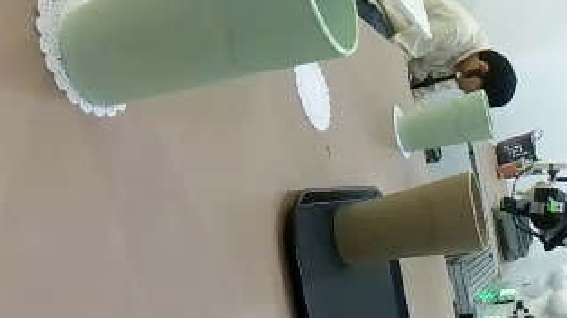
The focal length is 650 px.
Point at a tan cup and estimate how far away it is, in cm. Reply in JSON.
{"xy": [436, 217], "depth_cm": 65.8}
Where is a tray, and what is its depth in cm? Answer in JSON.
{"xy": [353, 306], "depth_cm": 71.1}
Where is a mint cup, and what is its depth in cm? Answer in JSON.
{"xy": [260, 0], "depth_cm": 30.7}
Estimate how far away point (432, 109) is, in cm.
110.4
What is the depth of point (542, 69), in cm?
352.6
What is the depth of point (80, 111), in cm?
37.3
